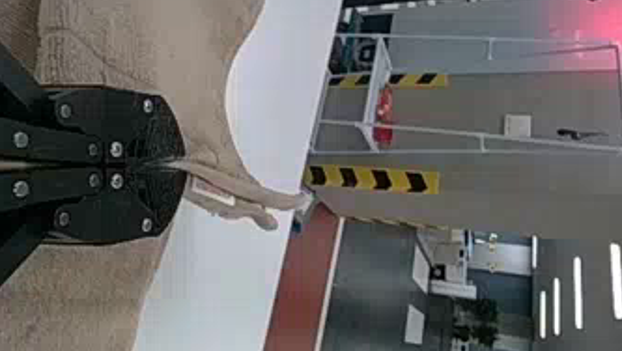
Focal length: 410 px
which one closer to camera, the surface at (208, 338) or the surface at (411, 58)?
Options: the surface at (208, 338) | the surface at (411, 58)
the surface at (208, 338)
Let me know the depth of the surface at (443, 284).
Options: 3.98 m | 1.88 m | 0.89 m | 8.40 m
8.40 m
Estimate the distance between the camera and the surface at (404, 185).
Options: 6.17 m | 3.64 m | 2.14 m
2.14 m
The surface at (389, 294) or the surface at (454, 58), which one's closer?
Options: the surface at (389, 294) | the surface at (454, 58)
the surface at (454, 58)
